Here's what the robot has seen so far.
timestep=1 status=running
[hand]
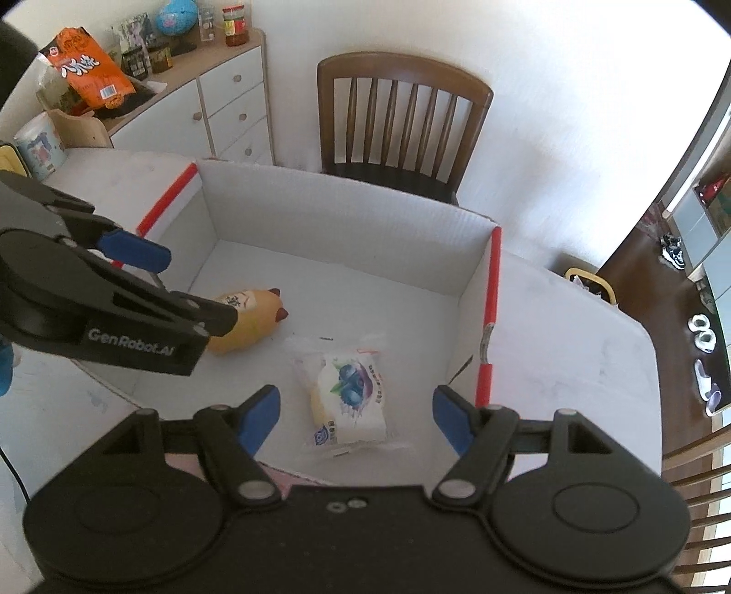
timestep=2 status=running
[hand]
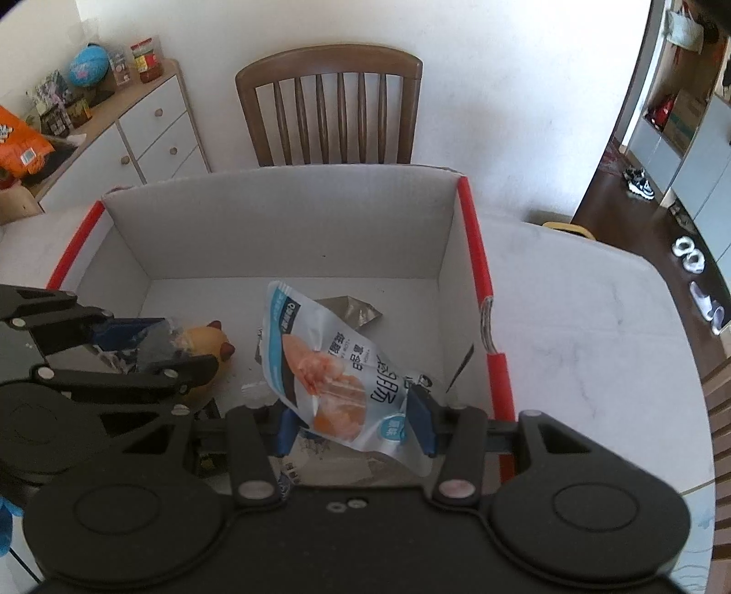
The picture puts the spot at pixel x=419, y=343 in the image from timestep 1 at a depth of 304 millimeters.
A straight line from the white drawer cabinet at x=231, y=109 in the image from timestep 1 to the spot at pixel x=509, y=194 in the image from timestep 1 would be 872 millimeters long.
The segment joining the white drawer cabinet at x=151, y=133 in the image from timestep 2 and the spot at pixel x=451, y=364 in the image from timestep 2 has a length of 907 millimeters.
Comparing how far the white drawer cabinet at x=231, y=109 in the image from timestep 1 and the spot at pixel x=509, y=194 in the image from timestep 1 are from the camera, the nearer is the white drawer cabinet at x=231, y=109 in the image from timestep 1.
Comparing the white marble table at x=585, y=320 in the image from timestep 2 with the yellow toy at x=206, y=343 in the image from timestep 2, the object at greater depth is the white marble table.
